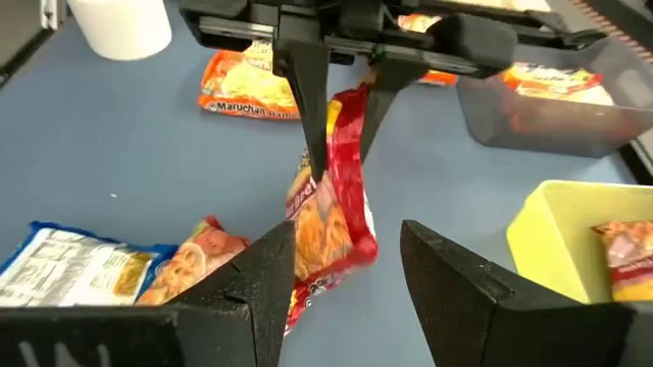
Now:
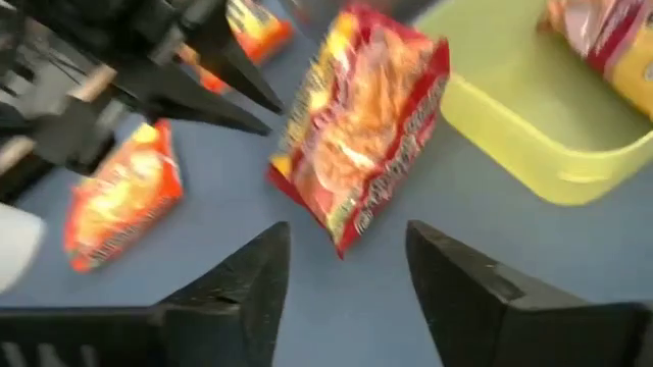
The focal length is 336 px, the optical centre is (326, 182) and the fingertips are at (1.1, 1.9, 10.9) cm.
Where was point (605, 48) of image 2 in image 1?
[626, 273]
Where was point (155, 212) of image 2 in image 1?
[285, 115]
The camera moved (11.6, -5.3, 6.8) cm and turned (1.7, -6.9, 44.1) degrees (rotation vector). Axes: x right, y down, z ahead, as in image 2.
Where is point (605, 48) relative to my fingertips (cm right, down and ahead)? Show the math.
Match in image 1: (626, 273)
Lens distortion: small
With the camera's turn undone = (626, 273) rotated by (-1.7, 6.9, -44.1) degrees = (683, 14)
Disparity in x = 683 − 605 = 78 px
Pixels from centre = 683 − 326 = 357 px
Depth = (focal length × move right − pixels from centre × move ahead) ÷ disparity = (336 × 11.6 − 357 × 6.8) ÷ 78 = (3897.6 − 2427.6) ÷ 78 = 1470 ÷ 78 = 18.8 cm
Right of the camera ≈ 15.9 cm
Down from the camera ≈ -7.6 cm
From the fingertips = (right, down, depth) − fingertips = (15.9, -7.6, 18.8) − (1.1, 1.9, 10.9) = (14.8, -9.5, 7.9) cm
Would the fingertips close on that exact spot? no
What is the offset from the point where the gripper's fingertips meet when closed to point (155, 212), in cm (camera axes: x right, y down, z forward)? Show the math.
Match in image 1: (285, 115)
Lens distortion: small
With the camera's turn undone = (285, 115) rotated by (-1.7, 6.9, -44.1) degrees = (291, 157)
Disparity in x = 291 − 155 = 136 px
Pixels from centre = 291 − 326 = -35 px
Depth = (focal length × move right − pixels from centre × move ahead) ÷ disparity = (336 × 11.6 − (-35) × 6.8) ÷ 136 = (3897.6 − (-238)) ÷ 136 = 4135.6 ÷ 136 = 30.4 cm
Right of the camera ≈ -15.6 cm
Down from the camera ≈ 2.8 cm
From the fingertips = (right, down, depth) − fingertips = (-15.6, 2.8, 30.4) − (1.1, 1.9, 10.9) = (-16.7, 0.9, 19.5) cm
Would the fingertips close on that exact spot? no
